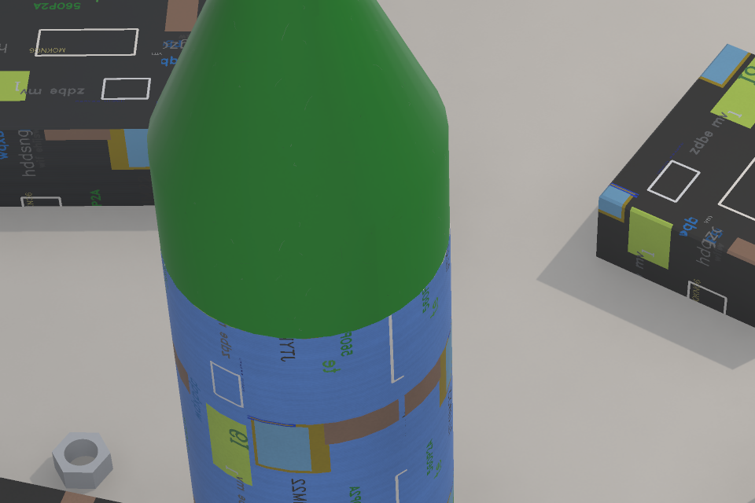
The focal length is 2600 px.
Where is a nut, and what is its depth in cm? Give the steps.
Position in the image: (79, 449)
Edge pixels: (53, 460), (111, 460)
Apparent size = 111 - 53 = 58 px
Actual size ≈ 1.8 cm
Distance from the camera = focal length · actual size / apparent size = 2600 · 1.8 / 58 = 80.7 cm
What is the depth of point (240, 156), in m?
0.622
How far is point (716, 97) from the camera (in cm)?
88.2
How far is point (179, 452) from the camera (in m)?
0.822
